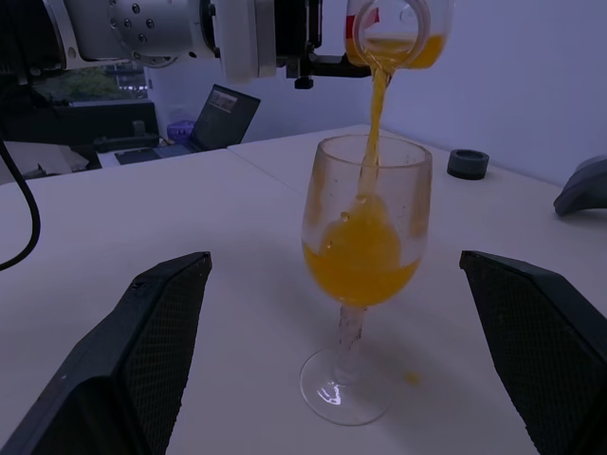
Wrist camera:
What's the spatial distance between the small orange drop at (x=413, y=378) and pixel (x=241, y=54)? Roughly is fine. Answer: 10 in.
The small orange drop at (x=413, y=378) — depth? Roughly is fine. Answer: 11 in.
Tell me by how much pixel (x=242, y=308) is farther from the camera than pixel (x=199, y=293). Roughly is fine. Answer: 9 in.
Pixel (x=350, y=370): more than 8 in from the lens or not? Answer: Yes.
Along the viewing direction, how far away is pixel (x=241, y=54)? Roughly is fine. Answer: 8 in.
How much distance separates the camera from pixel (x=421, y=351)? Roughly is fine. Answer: 11 in.
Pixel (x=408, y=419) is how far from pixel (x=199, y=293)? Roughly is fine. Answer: 8 in.
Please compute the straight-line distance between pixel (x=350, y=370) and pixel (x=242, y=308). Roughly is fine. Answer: 4 in.
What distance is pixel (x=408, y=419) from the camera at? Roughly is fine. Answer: 9 in.
